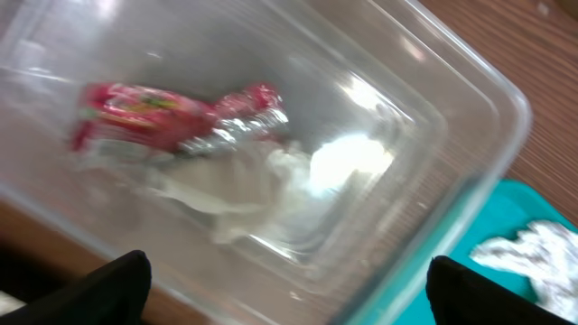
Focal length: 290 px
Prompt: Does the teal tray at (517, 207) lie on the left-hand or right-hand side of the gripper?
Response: Right

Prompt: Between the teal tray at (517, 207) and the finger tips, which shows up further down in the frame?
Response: The finger tips

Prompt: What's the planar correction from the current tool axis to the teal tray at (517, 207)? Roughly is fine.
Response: 21 cm right, 8 cm down

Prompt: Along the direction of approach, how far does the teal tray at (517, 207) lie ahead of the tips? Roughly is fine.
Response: 15 cm

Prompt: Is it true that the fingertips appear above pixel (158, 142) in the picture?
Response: No

